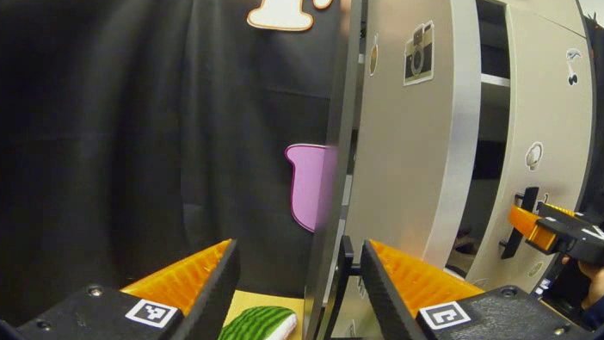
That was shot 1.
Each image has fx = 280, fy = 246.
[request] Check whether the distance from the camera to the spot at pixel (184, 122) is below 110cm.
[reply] yes
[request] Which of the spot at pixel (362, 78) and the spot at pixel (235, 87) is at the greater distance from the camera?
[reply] spot at pixel (235, 87)
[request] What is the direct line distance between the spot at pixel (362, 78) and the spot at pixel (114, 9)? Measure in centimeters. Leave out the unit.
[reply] 43.0
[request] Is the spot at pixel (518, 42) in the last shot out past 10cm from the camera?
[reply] yes
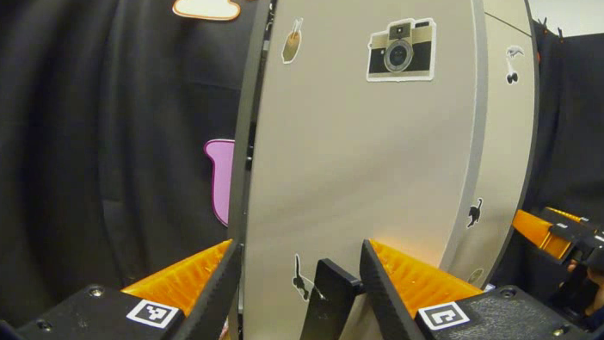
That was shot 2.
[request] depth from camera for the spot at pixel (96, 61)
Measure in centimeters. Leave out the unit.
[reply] 46.6
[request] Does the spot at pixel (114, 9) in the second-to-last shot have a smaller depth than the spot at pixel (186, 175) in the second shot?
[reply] yes
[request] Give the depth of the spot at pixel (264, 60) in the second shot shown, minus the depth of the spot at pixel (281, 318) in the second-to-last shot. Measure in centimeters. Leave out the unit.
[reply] -29.8
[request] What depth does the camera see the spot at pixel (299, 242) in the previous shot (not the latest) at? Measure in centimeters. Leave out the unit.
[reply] 81.8
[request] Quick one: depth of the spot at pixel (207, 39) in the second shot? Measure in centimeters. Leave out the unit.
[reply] 58.2
